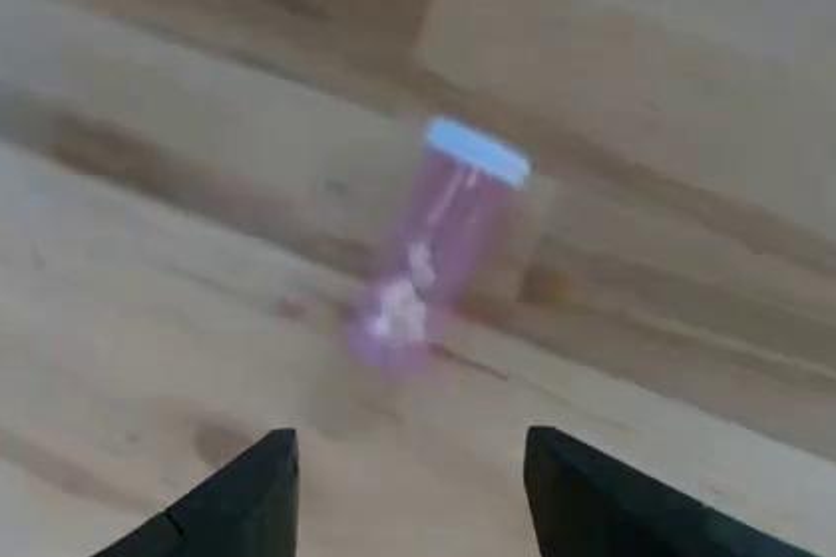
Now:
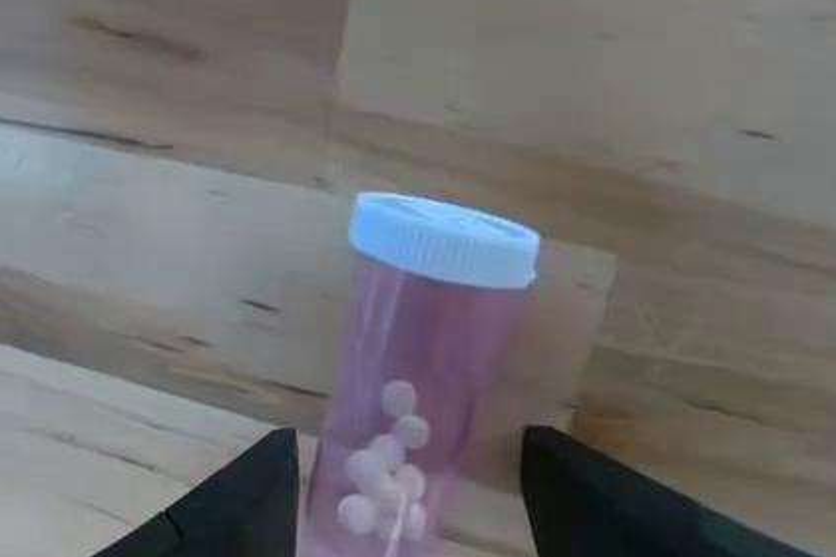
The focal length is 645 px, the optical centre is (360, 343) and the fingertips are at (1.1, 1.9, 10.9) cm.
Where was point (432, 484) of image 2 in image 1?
[432, 313]
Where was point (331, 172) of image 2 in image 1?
[399, 108]
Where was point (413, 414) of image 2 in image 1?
[426, 265]
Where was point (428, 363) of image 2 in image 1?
[445, 236]
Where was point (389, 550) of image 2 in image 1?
[395, 354]
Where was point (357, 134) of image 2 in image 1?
[423, 86]
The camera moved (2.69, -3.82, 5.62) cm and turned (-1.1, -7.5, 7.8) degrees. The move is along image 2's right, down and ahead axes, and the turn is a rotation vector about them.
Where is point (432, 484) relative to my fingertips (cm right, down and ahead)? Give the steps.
In image 1: (432, 313)
Lens distortion: small
Without the rotation = (432, 313) rotated by (1.1, 7.5, -7.8) degrees = (513, 284)
Shift in y = 284 - 484 = -200 px
Pixels from centre = 284 - 343 = -59 px
Depth = (focal length * move down - pixels from centre * move ahead) / shift = (645 * (-3.82) - (-59) * 5.62) / (-200) = (-2463.9 - (-331.58)) / (-200) = -2132.32 / (-200) = 10.7 cm
Right of the camera = (x - centre x) * depth / focal length = (432 - 360) * 10.7 / 645 = 1.2 cm
Down from the camera = (y - centre y) * depth / focal length = (484 - 343) * 10.7 / 645 = 2.3 cm
From the fingertips = (right, down, depth) - fingertips = (1.2, 2.3, 10.7) - (1.1, 1.9, 10.9) = (0.1, 0.4, -0.2) cm
Between the fingers? yes
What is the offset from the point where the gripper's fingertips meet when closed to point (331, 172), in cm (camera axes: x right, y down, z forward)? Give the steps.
In image 1: (399, 108)
Lens distortion: small
Without the rotation = (399, 108) rotated by (1.1, 7.5, -7.8) degrees = (451, 82)
Shift in x = 451 - 331 = 120 px
Pixels from centre = 451 - 360 = 91 px
Depth = (focal length * move right - pixels from centre * move ahead) / shift = (645 * 2.69 - 91 * 5.62) / 120 = (1735.05 - 511.42) / 120 = 1223.63 / 120 = 10.2 cm
Right of the camera = (x - centre x) * depth / focal length = (331 - 360) * 10.2 / 645 = -0.5 cm
Down from the camera = (y - centre y) * depth / focal length = (172 - 343) * 10.2 / 645 = -2.7 cm
From the fingertips = (right, down, depth) - fingertips = (-0.5, -2.7, 10.2) - (1.1, 1.9, 10.9) = (-1.6, -4.6, -0.7) cm
Between the fingers? no
